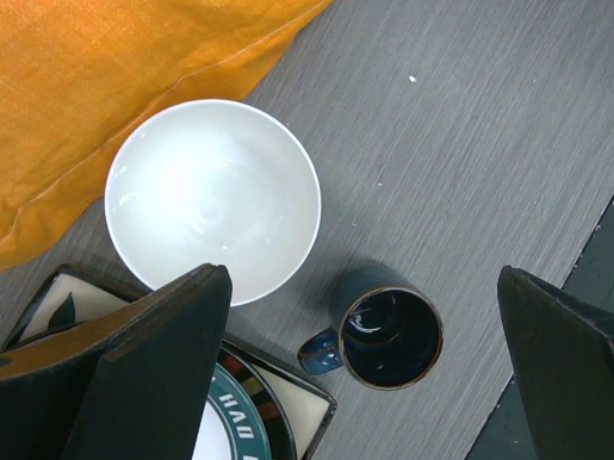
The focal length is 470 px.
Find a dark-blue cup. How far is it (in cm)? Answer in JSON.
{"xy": [384, 334], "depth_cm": 33.2}
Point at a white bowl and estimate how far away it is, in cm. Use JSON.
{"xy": [214, 185], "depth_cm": 30.8}
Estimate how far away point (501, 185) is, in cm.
36.2
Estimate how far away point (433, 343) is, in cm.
28.2
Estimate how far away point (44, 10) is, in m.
0.192
